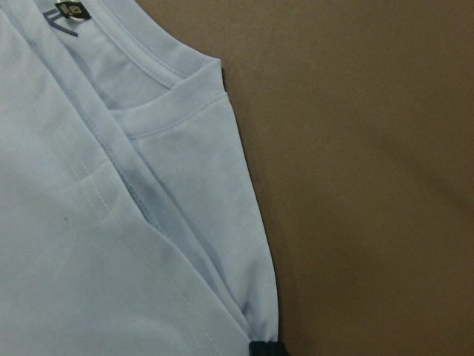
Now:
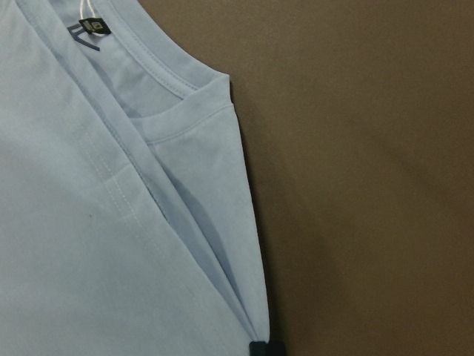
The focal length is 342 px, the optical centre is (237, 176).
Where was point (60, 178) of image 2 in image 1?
[30, 177]
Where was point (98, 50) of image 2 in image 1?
[77, 36]
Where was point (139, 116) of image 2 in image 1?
[121, 108]
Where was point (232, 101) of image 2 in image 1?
[225, 90]
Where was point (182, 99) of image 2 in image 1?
[170, 89]
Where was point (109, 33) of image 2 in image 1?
[89, 17]
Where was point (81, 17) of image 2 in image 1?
[58, 1]
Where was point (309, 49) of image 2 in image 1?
[309, 34]
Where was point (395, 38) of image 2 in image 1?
[402, 22]
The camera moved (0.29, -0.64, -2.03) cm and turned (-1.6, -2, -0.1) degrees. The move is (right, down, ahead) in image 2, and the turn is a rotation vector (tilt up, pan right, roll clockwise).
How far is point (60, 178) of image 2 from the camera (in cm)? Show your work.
Match in image 1: (30, 177)
Lens distortion: small
Without the rotation = (30, 177) rotated by (1.6, 2, 0.1) degrees = (46, 167)
Disparity in x = 46 - 60 = -14 px
Pixels from centre = 46 - 237 = -191 px
Depth = (focal length * move right - pixels from centre * move ahead) / disparity = (342 * 0.29 - (-191) * (-2.03)) / (-14) = (99.18 - 387.73) / (-14) = -288.55 / (-14) = 20.6 cm
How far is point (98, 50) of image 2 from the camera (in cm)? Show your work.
Match in image 1: (77, 36)
Lens distortion: small
Without the rotation = (77, 36) rotated by (1.6, 2, 0.1) degrees = (90, 27)
Disparity in y = 27 - 50 = -23 px
Pixels from centre = 27 - 176 = -149 px
Depth = (focal length * move down - pixels from centre * move ahead) / disparity = (342 * (-0.64) - (-149) * (-2.03)) / (-23) = (-218.88 - 302.47) / (-23) = -521.35 / (-23) = 22.7 cm
